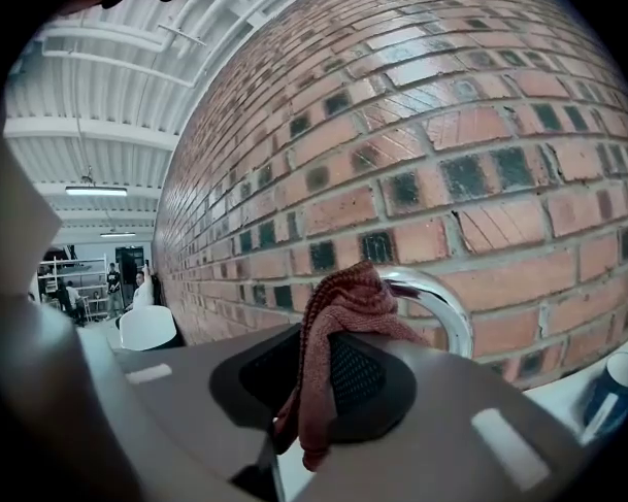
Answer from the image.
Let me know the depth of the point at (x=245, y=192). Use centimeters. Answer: 33.3
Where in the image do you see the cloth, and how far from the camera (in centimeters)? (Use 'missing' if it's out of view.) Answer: (x=340, y=310), 9.4 cm
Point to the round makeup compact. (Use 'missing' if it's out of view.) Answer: missing
